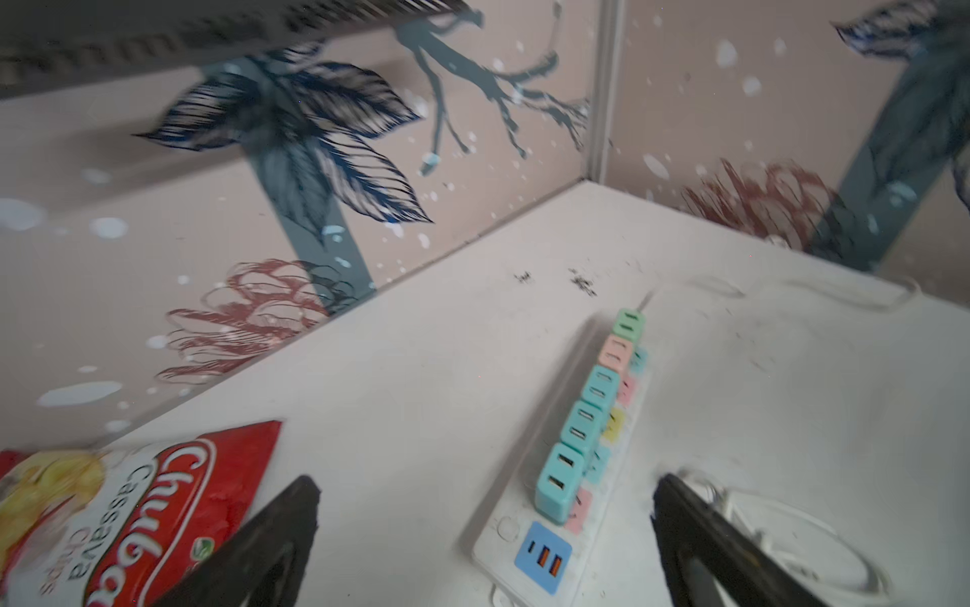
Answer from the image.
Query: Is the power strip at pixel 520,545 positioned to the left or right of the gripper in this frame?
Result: right
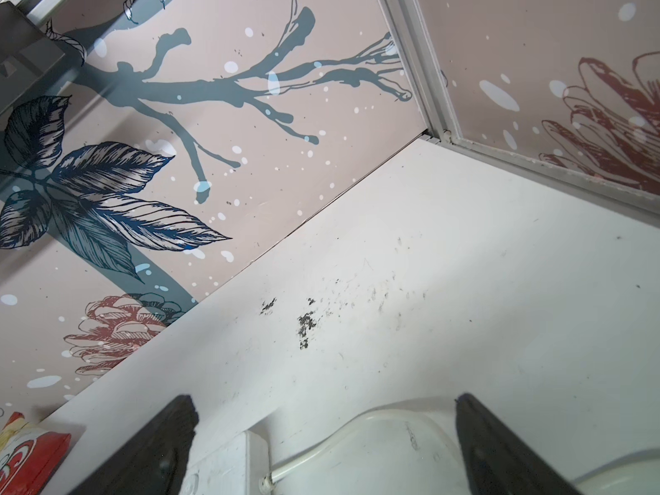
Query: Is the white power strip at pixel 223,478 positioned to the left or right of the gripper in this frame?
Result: left
